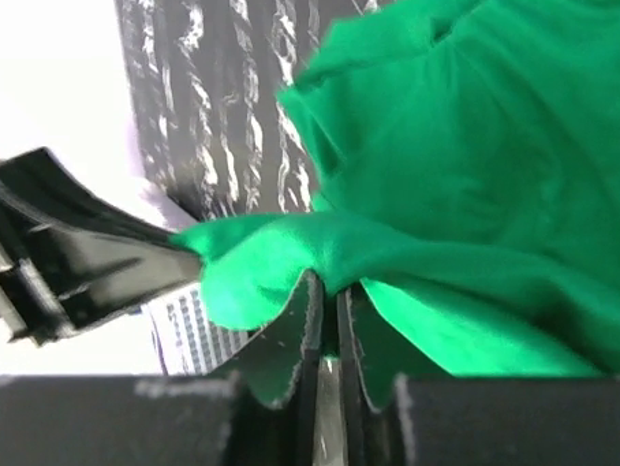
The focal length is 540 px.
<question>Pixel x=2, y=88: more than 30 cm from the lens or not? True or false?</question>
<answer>true</answer>
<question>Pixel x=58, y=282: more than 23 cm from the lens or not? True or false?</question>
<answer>true</answer>
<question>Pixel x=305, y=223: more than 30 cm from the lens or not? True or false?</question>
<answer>false</answer>
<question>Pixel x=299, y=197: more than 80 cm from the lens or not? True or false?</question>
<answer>false</answer>
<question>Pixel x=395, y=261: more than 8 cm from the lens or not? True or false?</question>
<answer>true</answer>
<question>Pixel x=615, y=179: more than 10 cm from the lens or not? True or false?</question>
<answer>true</answer>
